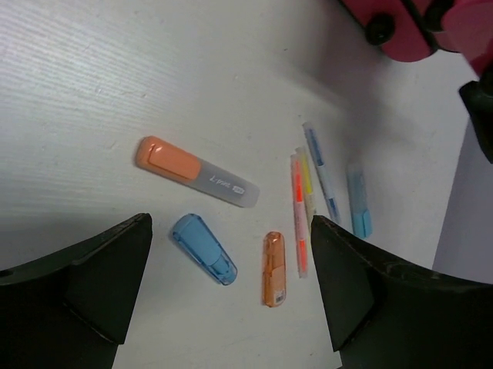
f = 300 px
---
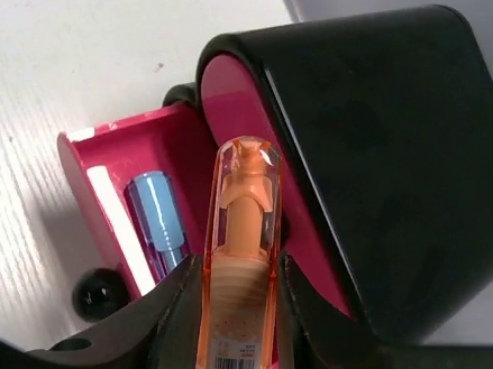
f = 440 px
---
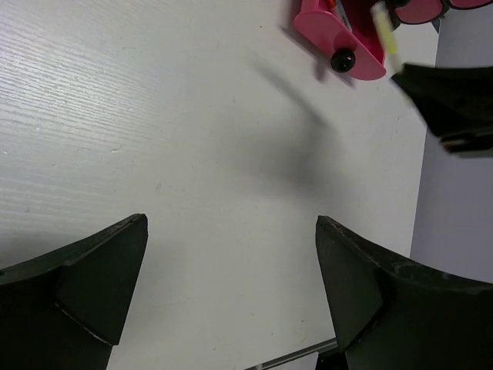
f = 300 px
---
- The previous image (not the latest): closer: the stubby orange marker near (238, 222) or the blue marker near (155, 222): the stubby orange marker
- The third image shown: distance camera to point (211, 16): 11.5 inches
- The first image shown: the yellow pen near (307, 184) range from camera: 13.3 inches
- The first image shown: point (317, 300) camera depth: 15.8 inches
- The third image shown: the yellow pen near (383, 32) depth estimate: 11.4 inches
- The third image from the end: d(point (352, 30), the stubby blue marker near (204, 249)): 11.8 inches
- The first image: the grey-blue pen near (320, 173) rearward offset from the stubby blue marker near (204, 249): 3.7 inches
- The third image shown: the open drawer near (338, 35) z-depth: 14.0 inches
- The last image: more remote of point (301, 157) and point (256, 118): point (301, 157)
